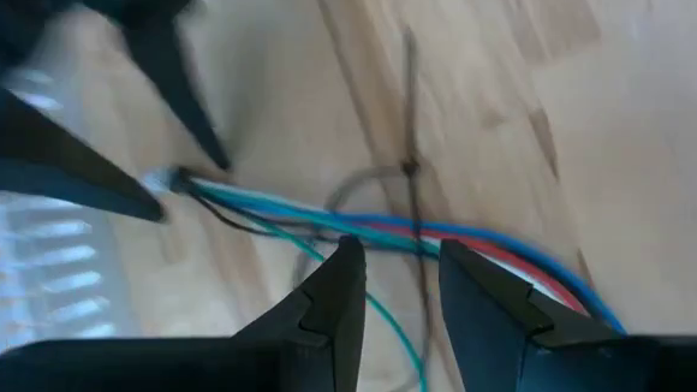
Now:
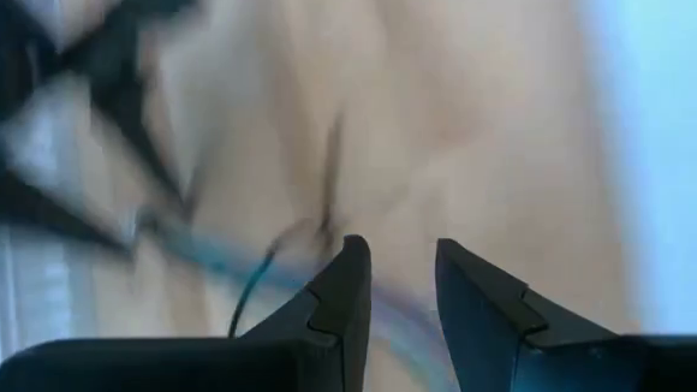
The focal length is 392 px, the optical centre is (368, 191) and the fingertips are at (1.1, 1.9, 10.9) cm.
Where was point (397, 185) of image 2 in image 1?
[492, 109]
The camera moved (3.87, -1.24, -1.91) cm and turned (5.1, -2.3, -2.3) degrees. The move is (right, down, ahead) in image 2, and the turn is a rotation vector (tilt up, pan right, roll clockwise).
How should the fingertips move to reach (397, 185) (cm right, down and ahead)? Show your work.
In image 1: (492, 109)
Lens distortion: small
Without the rotation = (492, 109) rotated by (-5.1, 2.3, 2.3) degrees = (510, 149)
Shift in x = 510 − 397 = 113 px
Pixels from centre = 510 − 368 = 142 px
Depth = (focal length × move right − pixels from centre × move ahead) ÷ shift = (392 × 3.87 − 142 × (-1.91)) ÷ 113 = (1517.04 − (-271.22)) ÷ 113 = 1788.26 ÷ 113 = 15.8 cm
Right of the camera = (x − centre x) × depth ÷ focal length = (397 − 368) × 15.8 ÷ 392 = 1.2 cm
Down from the camera = (y − centre y) × depth ÷ focal length = (185 − 191) × 15.8 ÷ 392 = -0.2 cm
Offset = (right, down, depth) − fingertips = (1.2, -0.2, 15.8) − (1.1, 1.9, 10.9) = (0.1, -2.1, 4.9) cm
Between the fingers? no
